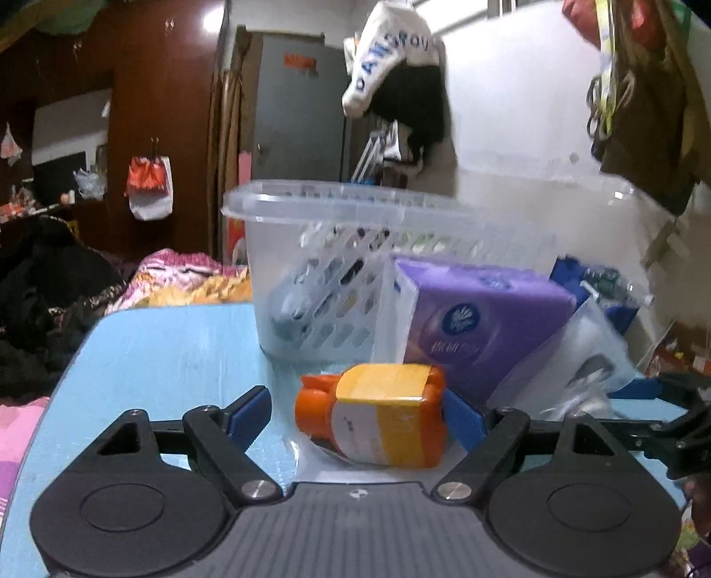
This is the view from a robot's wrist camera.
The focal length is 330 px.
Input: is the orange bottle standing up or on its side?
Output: on its side
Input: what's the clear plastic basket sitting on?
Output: It's sitting on the light blue table.
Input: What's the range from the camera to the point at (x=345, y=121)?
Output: The camera is 244.2cm from the point at (x=345, y=121).
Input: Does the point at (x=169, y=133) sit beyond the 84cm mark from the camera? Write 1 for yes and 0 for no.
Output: 1
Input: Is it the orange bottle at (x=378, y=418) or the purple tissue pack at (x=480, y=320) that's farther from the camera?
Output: The more distant is the purple tissue pack.
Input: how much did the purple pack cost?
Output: can't tell from the photo
